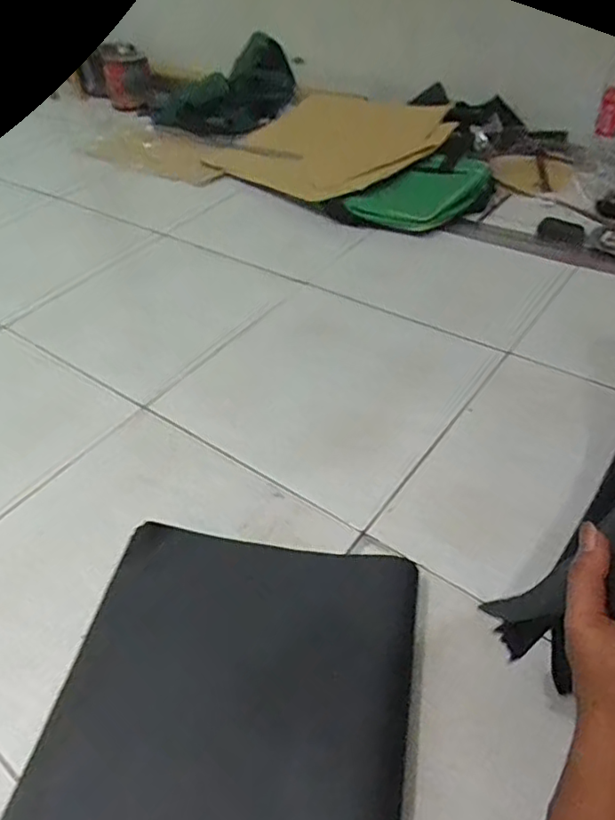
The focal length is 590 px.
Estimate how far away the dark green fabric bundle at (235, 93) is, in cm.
171.3
